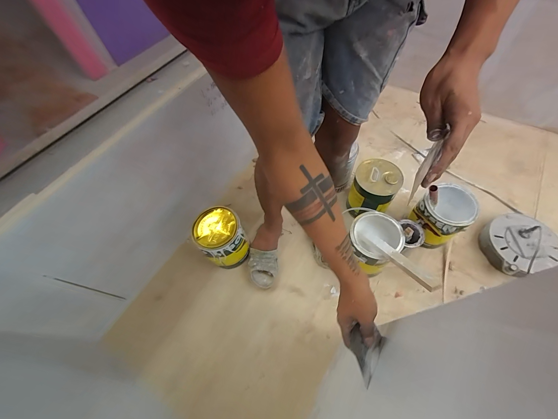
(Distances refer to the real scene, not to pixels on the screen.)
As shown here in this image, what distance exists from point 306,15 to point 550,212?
1254mm

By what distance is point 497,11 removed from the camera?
294 millimetres

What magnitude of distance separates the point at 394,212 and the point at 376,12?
802 millimetres

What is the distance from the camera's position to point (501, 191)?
106.9cm

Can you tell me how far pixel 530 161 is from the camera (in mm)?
1122

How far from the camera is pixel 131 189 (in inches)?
26.91

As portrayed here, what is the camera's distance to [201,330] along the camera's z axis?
84.1cm

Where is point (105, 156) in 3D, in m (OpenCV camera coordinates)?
(-0.423, -0.130, 0.599)

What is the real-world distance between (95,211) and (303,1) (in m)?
0.654

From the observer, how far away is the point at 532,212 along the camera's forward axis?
997mm

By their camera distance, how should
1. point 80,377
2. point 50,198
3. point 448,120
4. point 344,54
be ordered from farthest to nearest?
1. point 80,377
2. point 50,198
3. point 344,54
4. point 448,120

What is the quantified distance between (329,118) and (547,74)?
3.593ft

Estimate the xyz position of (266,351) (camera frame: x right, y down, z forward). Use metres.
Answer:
(-0.039, 0.458, 0.791)

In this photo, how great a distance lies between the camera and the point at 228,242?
787 mm

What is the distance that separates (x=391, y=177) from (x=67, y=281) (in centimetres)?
104.4

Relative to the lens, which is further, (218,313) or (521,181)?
(521,181)

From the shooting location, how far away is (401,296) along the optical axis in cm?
86.1

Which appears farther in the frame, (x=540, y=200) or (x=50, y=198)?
(x=540, y=200)

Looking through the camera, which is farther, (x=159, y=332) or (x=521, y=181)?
(x=521, y=181)

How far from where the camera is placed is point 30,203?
1.745ft

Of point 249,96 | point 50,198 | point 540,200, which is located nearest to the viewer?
point 249,96

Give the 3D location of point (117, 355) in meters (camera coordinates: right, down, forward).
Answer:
(-0.515, 0.464, 0.781)

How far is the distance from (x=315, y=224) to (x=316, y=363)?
0.592 metres
